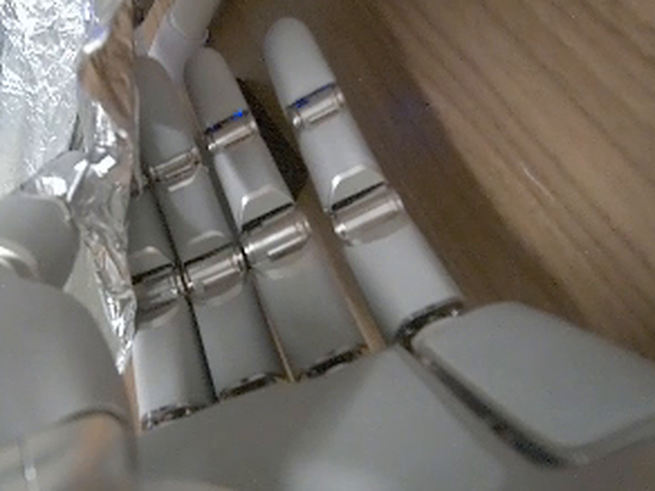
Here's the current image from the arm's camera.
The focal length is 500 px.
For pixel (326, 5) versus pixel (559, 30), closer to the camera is pixel (559, 30).
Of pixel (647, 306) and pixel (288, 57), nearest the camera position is pixel (288, 57).
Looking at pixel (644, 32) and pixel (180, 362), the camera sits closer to pixel (180, 362).
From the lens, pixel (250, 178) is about 11.6 cm away.
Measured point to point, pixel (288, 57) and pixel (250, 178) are 3.7 cm apart.
